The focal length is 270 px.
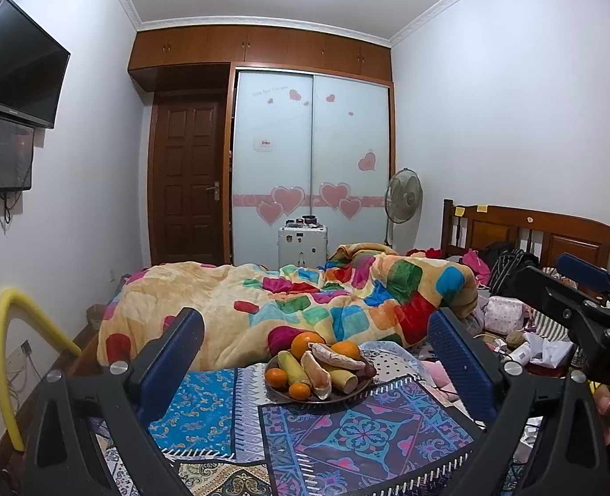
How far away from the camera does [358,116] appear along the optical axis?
7.338 feet

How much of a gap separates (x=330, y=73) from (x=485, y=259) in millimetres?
1991

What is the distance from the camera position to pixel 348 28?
1951mm

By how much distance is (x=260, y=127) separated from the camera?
2.10m

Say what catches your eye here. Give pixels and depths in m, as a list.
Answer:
- patterned cloth (360, 438): 0.306 m
- wooden headboard (537, 235): 1.033 m
- sweet potato (336, 359): 0.430 m
- dark plate (283, 394): 0.399 m
- peeled pomelo segment (316, 375): 0.412 m
- crumpled multicoloured blanket (316, 297): 0.955 m

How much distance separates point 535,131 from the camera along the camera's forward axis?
92.6 cm

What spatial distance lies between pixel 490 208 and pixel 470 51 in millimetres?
1098

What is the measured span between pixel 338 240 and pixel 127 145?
221.0 cm

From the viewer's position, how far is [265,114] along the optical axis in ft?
6.85

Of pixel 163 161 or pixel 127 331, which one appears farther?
pixel 163 161

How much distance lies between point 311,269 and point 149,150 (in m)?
2.28

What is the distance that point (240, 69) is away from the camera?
1922mm

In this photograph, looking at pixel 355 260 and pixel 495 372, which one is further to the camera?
pixel 355 260

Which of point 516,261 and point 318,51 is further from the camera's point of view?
point 318,51

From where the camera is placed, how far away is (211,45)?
1.79 metres

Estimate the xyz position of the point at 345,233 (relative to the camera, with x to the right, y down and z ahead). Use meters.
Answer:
(0.357, -0.131, 2.403)

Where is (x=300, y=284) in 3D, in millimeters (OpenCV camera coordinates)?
(-20, 162, 1190)

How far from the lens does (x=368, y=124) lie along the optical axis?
2269mm
